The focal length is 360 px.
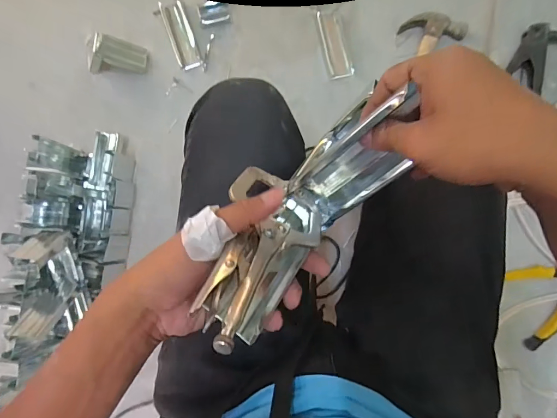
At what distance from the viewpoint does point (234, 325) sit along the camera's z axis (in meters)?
0.21

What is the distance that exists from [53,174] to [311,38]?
0.58 meters

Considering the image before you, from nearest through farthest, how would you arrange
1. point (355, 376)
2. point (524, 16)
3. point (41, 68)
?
1. point (355, 376)
2. point (524, 16)
3. point (41, 68)

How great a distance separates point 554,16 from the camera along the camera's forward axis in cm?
66.0

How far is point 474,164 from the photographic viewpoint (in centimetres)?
20.1

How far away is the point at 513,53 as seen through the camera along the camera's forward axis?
2.259ft

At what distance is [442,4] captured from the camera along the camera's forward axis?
0.74 meters

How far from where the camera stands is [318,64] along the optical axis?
2.441ft

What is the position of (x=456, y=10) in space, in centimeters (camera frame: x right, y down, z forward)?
(35.7, -39.7, 72.3)

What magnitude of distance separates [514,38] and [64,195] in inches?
36.22

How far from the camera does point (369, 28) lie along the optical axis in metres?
0.74

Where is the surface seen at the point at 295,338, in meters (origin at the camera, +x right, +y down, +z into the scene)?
(0.018, 0.140, 0.392)

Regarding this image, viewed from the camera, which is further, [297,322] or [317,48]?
[317,48]

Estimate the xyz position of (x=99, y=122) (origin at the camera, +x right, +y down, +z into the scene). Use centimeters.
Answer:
(-38.4, -18.5, 78.8)

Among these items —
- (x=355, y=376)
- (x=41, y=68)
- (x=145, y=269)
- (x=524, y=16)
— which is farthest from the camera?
(x=41, y=68)

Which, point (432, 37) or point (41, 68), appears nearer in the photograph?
point (432, 37)

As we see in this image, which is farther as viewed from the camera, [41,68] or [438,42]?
[41,68]

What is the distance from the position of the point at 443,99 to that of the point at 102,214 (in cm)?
66.7

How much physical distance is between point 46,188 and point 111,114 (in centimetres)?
20.1

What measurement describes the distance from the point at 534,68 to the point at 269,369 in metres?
0.69

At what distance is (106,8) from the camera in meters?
0.82

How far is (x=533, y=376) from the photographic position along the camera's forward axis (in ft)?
2.15
